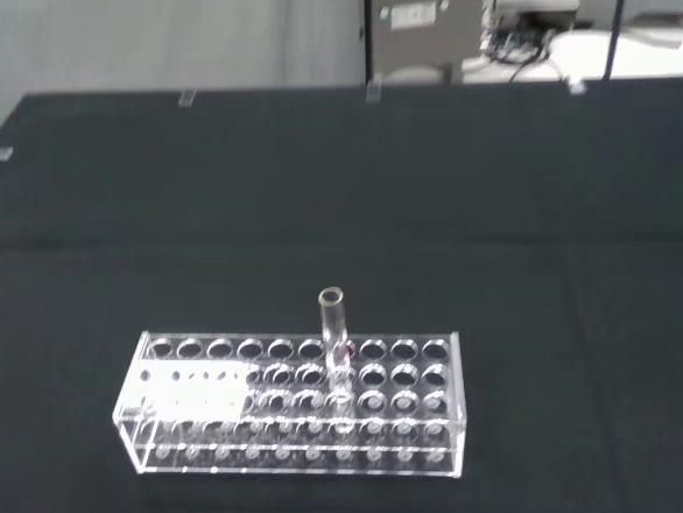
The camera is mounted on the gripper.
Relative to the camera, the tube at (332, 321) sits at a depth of 48.6 cm.
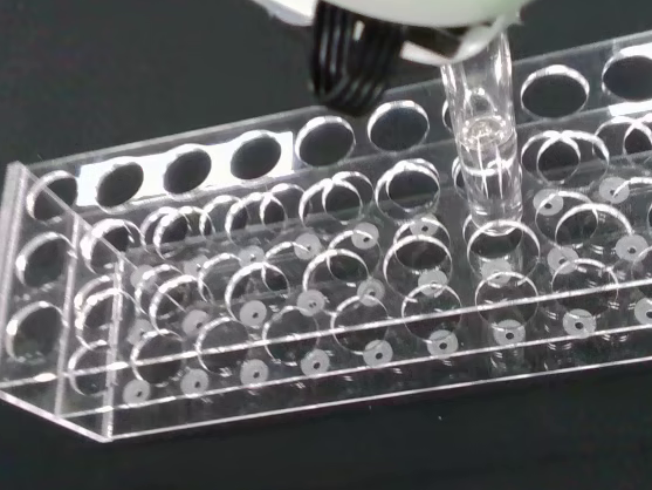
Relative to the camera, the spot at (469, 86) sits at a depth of 17.1 cm.
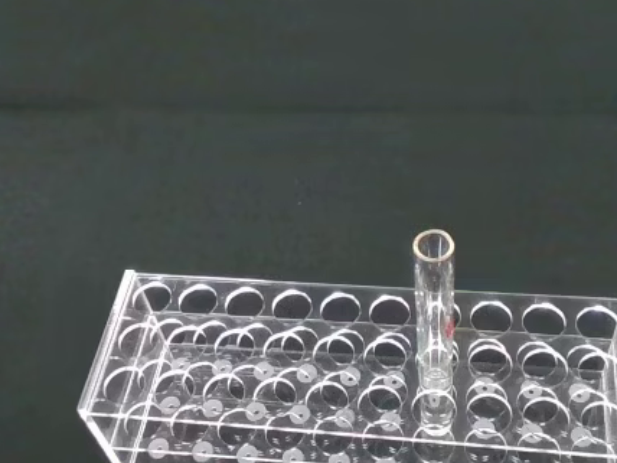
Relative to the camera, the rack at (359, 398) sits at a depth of 44.4 cm.
